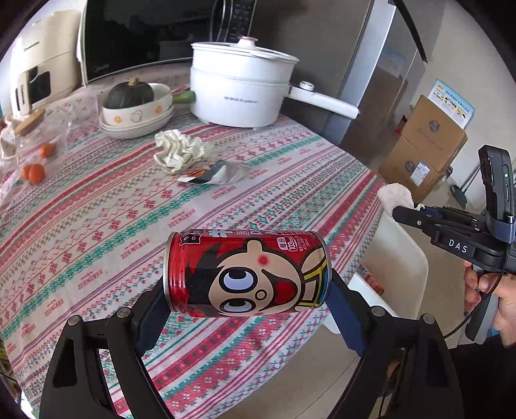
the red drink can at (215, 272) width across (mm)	45
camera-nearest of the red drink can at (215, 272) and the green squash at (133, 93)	red drink can
